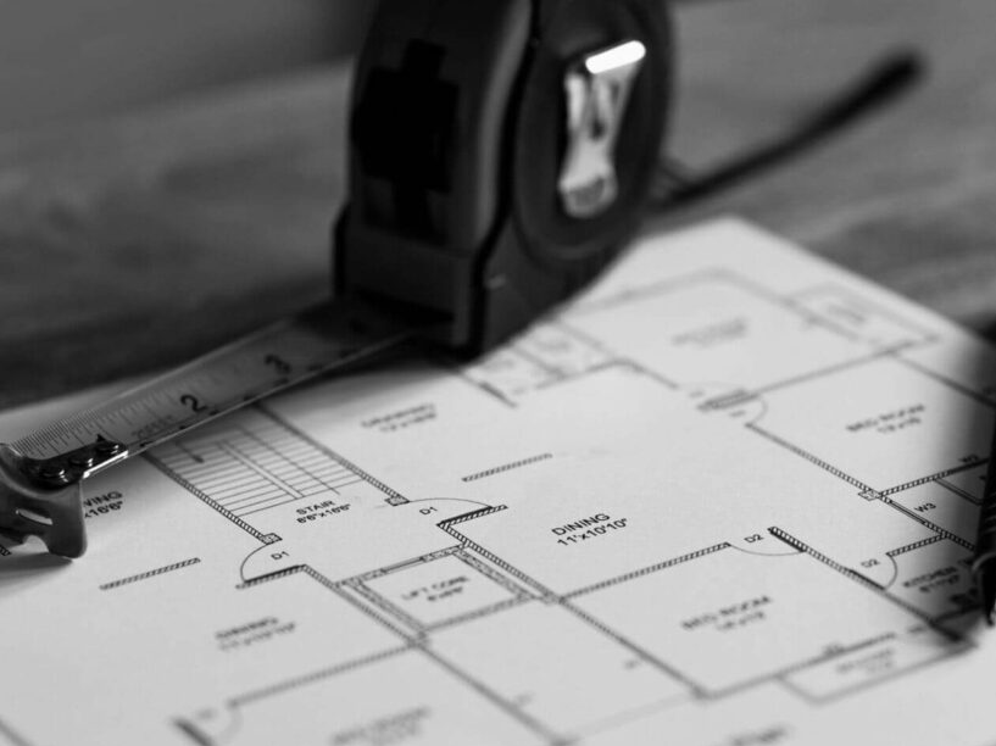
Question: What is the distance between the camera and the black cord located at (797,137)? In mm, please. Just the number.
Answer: 1055

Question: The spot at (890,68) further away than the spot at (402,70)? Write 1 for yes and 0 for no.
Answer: 1

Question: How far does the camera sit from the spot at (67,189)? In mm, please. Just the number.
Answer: 1012

